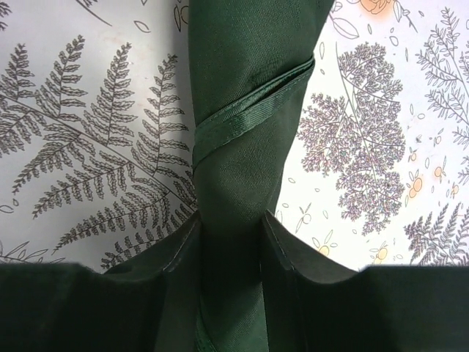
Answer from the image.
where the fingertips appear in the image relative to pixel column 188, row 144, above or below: below
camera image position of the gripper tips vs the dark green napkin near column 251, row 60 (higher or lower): lower
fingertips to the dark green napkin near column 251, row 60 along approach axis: 28 mm
